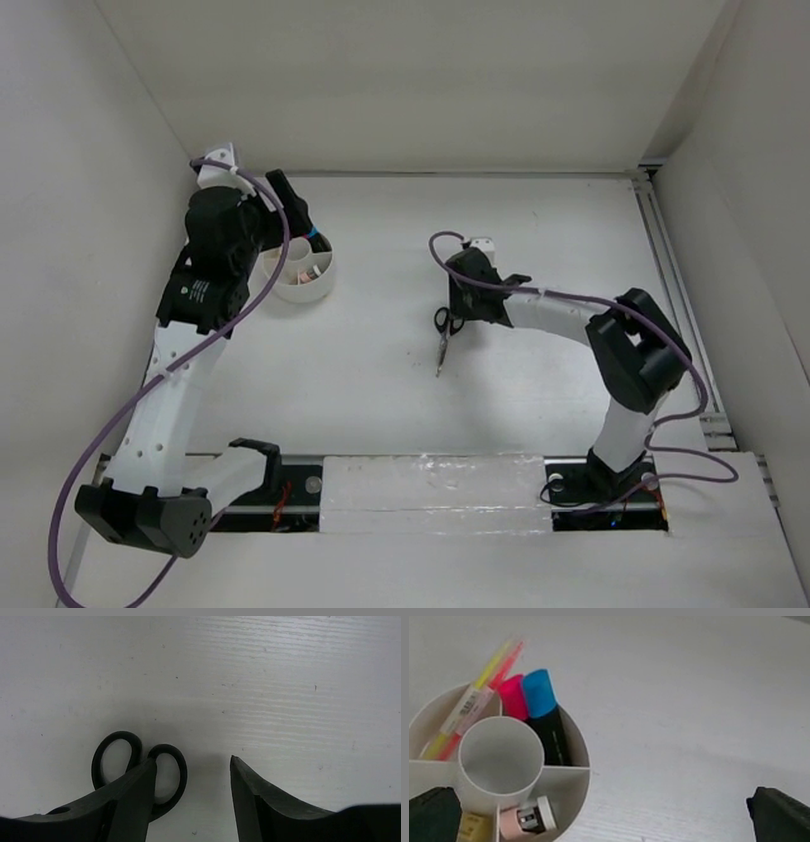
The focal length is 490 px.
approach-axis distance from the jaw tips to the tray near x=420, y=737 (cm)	16.9
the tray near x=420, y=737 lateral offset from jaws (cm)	15.6 to the left
